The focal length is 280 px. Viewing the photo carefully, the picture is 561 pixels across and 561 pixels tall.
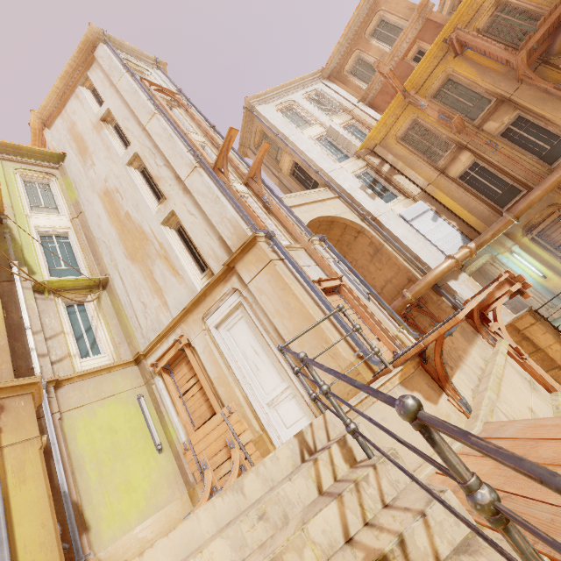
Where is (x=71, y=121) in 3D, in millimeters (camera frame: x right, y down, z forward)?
(-10964, -8344, 14711)

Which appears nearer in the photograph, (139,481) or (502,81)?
(139,481)

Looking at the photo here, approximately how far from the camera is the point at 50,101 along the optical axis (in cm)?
1538

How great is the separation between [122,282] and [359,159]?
45.7 feet

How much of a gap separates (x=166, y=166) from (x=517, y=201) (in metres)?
15.1

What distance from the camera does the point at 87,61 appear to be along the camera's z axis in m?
14.8

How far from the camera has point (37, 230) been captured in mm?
11289

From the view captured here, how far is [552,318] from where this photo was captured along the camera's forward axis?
11555mm

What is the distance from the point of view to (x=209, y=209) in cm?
897

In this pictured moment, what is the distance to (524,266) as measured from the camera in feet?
39.8

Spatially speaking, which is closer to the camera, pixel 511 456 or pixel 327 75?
pixel 511 456

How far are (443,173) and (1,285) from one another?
61.0 feet

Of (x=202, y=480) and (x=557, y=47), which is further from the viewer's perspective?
(x=557, y=47)

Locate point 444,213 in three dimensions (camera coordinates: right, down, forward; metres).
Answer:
(8.14, -3.32, 13.89)

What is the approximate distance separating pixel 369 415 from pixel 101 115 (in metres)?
16.9

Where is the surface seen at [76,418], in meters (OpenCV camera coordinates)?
(-5.29, 3.58, 7.28)

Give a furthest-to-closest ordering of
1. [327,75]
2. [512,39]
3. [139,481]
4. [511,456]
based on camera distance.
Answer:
[327,75]
[512,39]
[139,481]
[511,456]

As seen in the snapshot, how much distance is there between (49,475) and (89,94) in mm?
17337

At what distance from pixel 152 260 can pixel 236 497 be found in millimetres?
8836

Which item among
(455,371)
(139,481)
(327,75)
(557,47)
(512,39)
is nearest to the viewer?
(455,371)

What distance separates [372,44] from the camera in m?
18.0

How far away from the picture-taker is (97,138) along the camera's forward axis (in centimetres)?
1320

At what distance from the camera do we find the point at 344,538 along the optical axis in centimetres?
186
